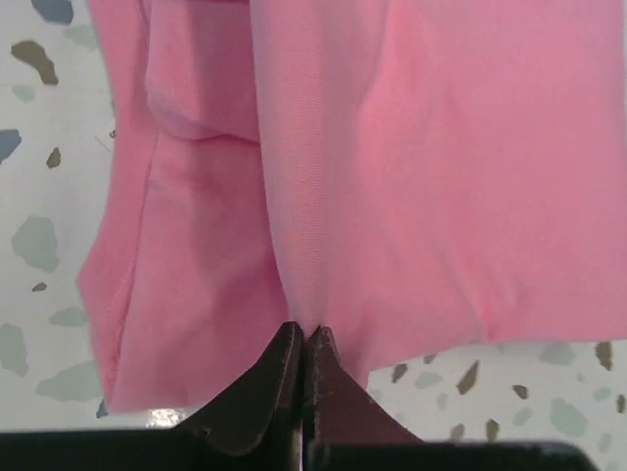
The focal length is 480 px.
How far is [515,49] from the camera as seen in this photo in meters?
0.22

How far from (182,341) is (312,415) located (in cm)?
12.3

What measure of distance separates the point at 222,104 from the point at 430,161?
0.09 m

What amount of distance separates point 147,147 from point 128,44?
0.130 ft

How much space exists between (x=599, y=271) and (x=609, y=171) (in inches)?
1.95

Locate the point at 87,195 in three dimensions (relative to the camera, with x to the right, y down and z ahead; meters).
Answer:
(-0.089, -0.016, 0.192)

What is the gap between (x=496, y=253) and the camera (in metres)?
0.21

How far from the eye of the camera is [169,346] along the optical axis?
190 mm

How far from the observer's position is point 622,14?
23.1 centimetres

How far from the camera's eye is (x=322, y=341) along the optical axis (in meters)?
0.12

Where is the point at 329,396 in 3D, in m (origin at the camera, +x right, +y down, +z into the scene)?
(0.003, 0.030, 0.088)

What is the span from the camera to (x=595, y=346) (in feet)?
0.80

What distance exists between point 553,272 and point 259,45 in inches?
6.40

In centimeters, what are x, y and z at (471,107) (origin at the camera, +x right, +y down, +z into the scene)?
(7.1, -5.7, 21.3)

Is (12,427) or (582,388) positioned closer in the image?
(12,427)

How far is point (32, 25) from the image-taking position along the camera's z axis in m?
0.19

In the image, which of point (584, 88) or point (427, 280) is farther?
point (584, 88)

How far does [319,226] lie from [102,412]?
12.2cm

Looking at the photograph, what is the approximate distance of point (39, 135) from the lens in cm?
18.8

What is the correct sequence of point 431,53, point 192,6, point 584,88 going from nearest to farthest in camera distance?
point 192,6, point 431,53, point 584,88

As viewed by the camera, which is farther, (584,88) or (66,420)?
(584,88)

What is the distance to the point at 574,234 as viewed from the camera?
0.725ft

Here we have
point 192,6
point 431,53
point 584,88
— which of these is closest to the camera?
point 192,6
